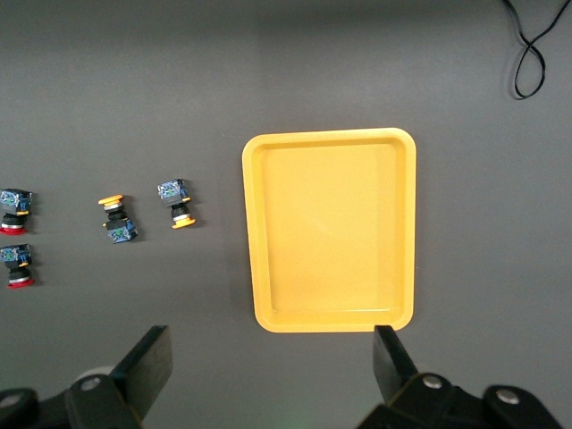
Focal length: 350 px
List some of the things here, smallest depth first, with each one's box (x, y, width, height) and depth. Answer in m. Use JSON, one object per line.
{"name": "small toy robot figure", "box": [157, 179, 39, 50], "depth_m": 0.567}
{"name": "yellow tray", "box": [242, 129, 174, 203], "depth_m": 0.573}
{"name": "small toy robot figure", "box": [0, 189, 32, 46], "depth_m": 0.585}
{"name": "small toy robot figure", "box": [98, 195, 40, 49], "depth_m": 0.586}
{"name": "small toy robot figure", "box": [0, 244, 35, 45], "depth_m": 0.610}

